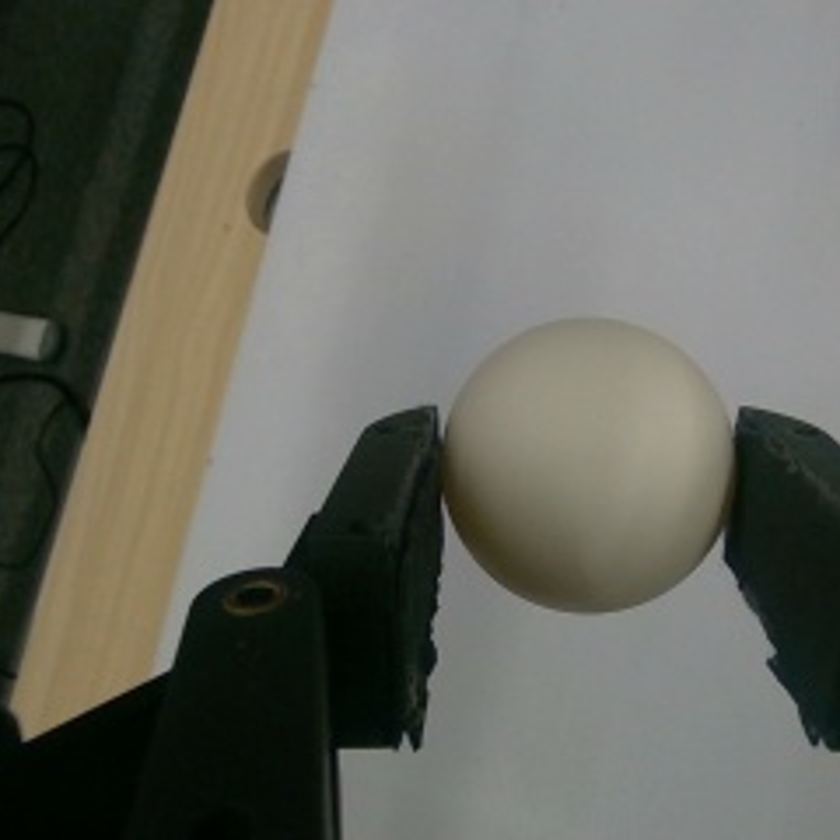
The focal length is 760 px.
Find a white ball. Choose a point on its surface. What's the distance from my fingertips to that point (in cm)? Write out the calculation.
Where the fingertips would meet: at (586, 471), depth ≈ 11.4 cm
White ball: at (589, 428), depth ≈ 8.7 cm
Forward = object depth − fingertip depth = 8.7 − 11.4 = -2.7 cm
Right of the fingertips ≈ -0.2 cm
Down from the fingertips ≈ -0.7 cm
Straight-line distance = √(forward² + right² + down²) = √((-2.7)² + (-0.2)² + (-0.7)²) = 2.8 cm
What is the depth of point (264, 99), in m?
0.42
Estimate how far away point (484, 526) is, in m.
0.09
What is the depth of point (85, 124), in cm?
136.4
